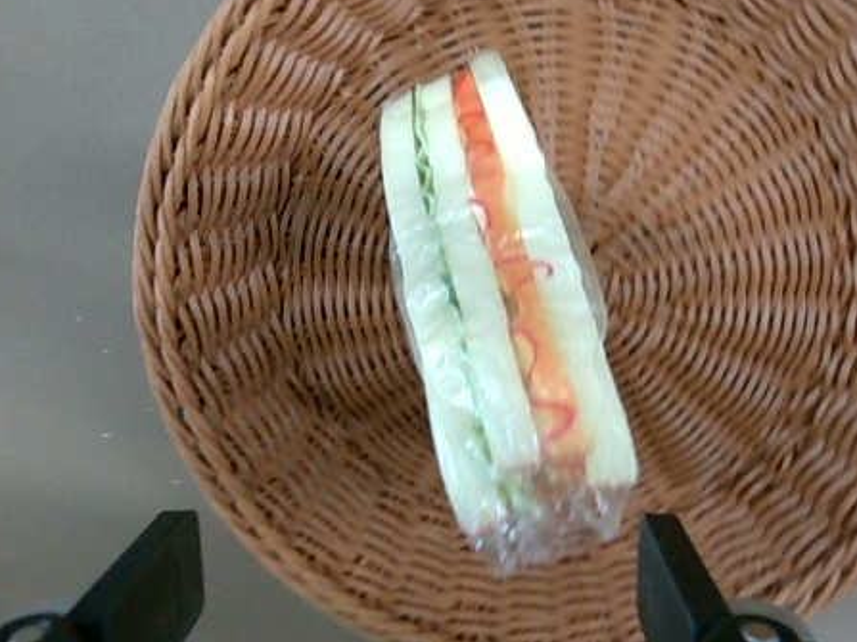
Centering the tool tip on the sandwich calls for a sideways translation of 0.019 m right.
The distance separating the basket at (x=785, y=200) from the fingertips is 0.186 m.
According to the wrist camera, the sandwich sits relative to the claw's center line at 0.036 m up.
